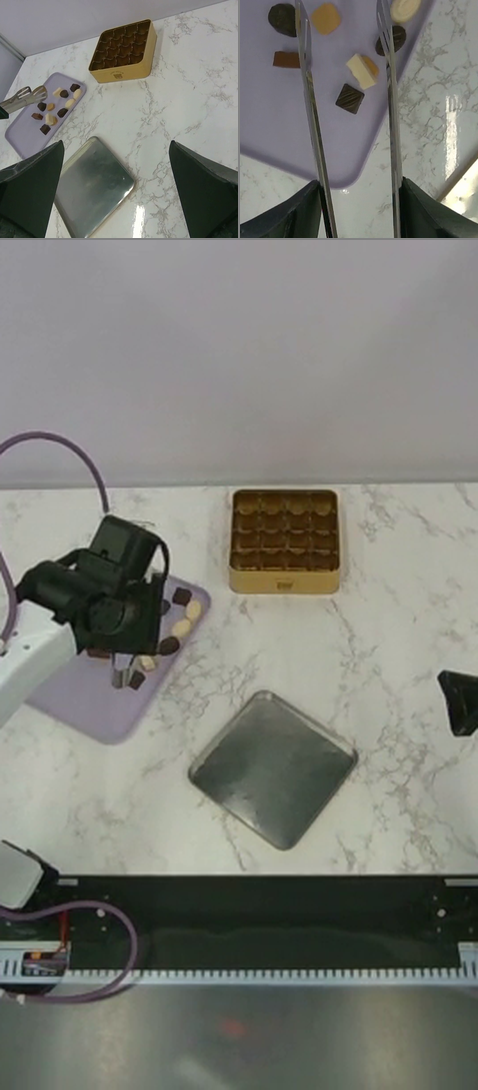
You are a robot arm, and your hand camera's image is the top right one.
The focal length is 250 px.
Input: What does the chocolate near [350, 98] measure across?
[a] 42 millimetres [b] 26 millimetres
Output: b
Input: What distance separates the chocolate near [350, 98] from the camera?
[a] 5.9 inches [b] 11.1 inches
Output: b
